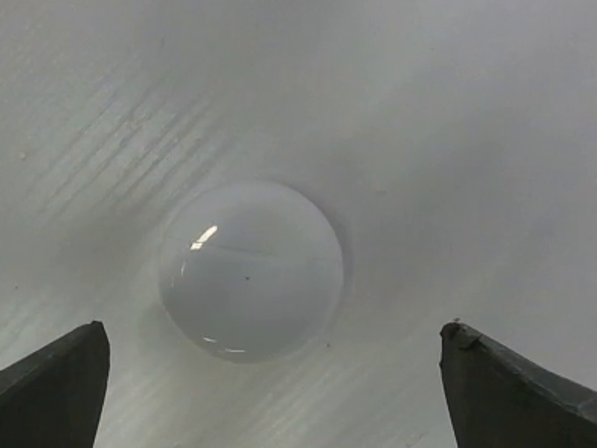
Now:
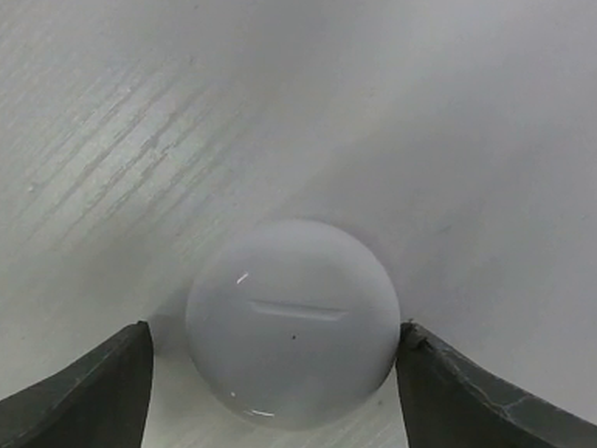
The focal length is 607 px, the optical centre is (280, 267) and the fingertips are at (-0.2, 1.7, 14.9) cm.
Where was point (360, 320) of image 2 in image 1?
[307, 266]
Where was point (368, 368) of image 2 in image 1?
[317, 309]
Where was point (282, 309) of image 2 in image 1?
[237, 254]
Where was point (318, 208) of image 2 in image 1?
[275, 173]
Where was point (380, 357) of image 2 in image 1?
[327, 300]
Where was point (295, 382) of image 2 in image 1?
[249, 316]
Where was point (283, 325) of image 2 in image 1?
[237, 268]
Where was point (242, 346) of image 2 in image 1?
[201, 284]
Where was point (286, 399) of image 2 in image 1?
[244, 334]
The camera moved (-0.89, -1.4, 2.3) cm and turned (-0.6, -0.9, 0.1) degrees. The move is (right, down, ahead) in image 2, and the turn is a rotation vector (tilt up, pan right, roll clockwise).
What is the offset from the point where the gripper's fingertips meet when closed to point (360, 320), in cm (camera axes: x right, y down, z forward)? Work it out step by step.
Same point in image 1: (307, 266)
Lens distortion: small
With the camera's turn undone = (307, 266) rotated by (0.6, 0.9, -0.1) degrees = (317, 260)
Disparity in y = 260 - 320 = -60 px
Pixels from centre = 260 - 267 = -7 px
Depth = (focal length * move down - pixels from centre * move ahead) / disparity = (607 * (-1.4) - (-7) * 2.3) / (-60) = (-849.8 - (-16.1)) / (-60) = -833.7 / (-60) = 13.9 cm
Right of the camera = (x - centre x) * depth / focal length = (360 - 280) * 13.9 / 607 = 1.8 cm
Down from the camera = (y - centre y) * depth / focal length = (320 - 267) * 13.9 / 607 = 1.2 cm
From the fingertips = (right, down, depth) - fingertips = (1.8, 1.2, 13.9) - (-0.2, 1.7, 14.9) = (2.0, -0.5, -1.0) cm
Would closing now pinch that exact spot? maybe
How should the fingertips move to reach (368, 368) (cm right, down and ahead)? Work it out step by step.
Same point in image 1: (317, 309)
Lens distortion: small
With the camera's turn undone = (317, 309) rotated by (0.6, 0.9, -0.1) degrees = (327, 303)
Disparity in y = 303 - 368 = -65 px
Pixels from centre = 303 - 267 = 36 px
Depth = (focal length * move down - pixels from centre * move ahead) / disparity = (607 * (-1.4) - 36 * 2.3) / (-65) = (-849.8 - 82.8) / (-65) = -932.6 / (-65) = 14.3 cm
Right of the camera = (x - centre x) * depth / focal length = (368 - 280) * 14.3 / 607 = 2.1 cm
Down from the camera = (y - centre y) * depth / focal length = (368 - 267) * 14.3 / 607 = 2.4 cm
From the fingertips = (right, down, depth) - fingertips = (2.1, 2.4, 14.3) - (-0.2, 1.7, 14.9) = (2.3, 0.7, -0.6) cm
Would closing now pinch that exact spot? maybe
